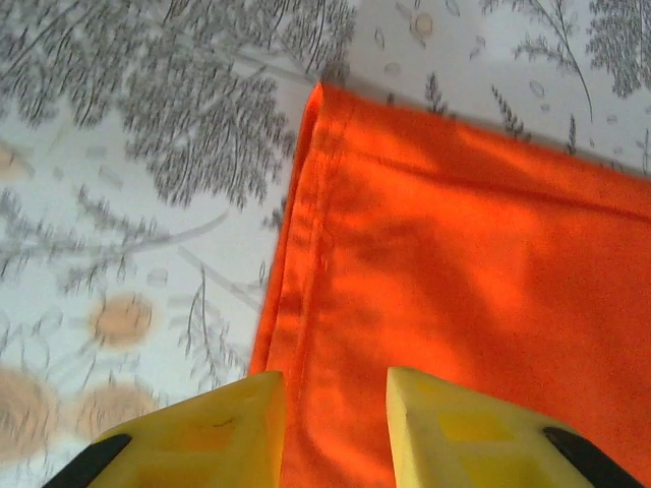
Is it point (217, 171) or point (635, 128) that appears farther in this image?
point (635, 128)

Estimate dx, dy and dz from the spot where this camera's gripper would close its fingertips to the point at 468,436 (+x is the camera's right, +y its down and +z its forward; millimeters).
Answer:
(24, 1, -21)

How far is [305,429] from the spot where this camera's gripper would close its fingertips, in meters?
0.090

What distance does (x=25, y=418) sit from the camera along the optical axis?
5.70 inches

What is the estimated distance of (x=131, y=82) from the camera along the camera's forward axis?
0.134 metres

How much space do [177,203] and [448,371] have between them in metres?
0.137

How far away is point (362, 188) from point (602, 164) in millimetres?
122

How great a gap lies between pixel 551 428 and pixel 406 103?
12.9 centimetres

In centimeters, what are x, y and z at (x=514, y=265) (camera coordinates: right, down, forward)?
(8.4, 1.0, 17.8)

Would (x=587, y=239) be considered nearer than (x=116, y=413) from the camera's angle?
No

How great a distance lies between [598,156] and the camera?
185 millimetres

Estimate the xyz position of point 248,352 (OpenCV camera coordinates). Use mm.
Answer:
(-33, 44, 161)

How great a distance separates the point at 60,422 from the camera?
14.8cm

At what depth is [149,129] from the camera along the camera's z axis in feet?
0.454

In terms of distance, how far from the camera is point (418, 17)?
0.154 metres

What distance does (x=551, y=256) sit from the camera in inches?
7.14

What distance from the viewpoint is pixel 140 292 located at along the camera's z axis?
0.482 ft

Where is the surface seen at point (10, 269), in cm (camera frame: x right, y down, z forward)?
(-11.0, 0.9, 13.5)

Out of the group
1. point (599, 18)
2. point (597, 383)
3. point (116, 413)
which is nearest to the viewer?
point (116, 413)

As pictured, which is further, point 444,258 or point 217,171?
point 444,258

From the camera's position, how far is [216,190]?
147mm

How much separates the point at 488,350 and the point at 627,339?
8.0 cm

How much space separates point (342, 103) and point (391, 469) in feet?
0.535

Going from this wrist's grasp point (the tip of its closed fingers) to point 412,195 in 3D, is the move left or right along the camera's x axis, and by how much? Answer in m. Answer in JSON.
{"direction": "right", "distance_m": 0.032}

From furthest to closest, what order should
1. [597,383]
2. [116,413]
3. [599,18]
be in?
[597,383]
[599,18]
[116,413]

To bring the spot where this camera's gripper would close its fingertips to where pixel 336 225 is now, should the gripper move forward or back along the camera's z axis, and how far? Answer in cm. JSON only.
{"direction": "forward", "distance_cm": 6.3}

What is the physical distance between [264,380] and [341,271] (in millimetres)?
82
